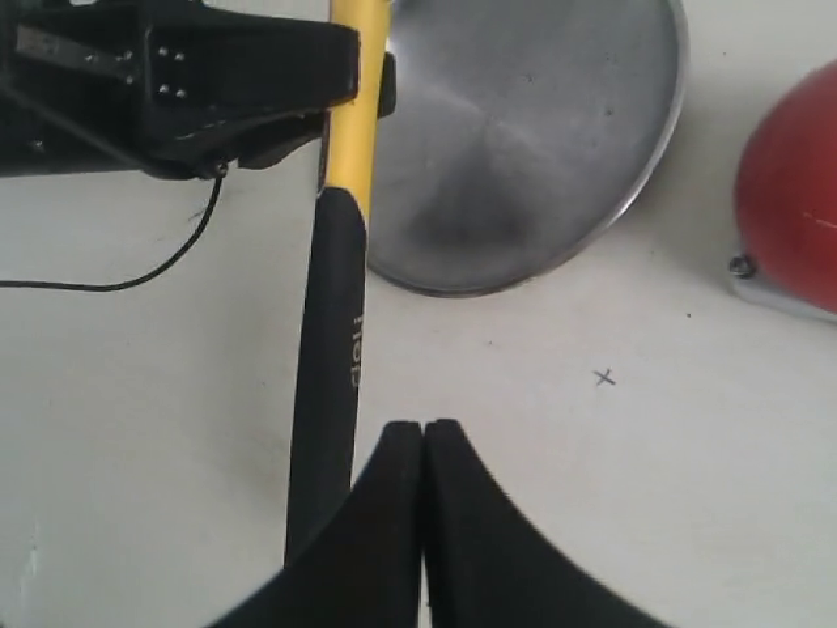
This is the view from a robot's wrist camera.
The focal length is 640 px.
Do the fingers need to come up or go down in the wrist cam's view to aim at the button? up
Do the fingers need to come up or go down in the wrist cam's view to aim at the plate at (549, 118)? up
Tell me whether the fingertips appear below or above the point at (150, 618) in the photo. above
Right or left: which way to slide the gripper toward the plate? right
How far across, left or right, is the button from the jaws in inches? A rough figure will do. right: 4 in
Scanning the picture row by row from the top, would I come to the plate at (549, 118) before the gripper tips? yes
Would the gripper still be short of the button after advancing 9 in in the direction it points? no
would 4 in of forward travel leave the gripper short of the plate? yes
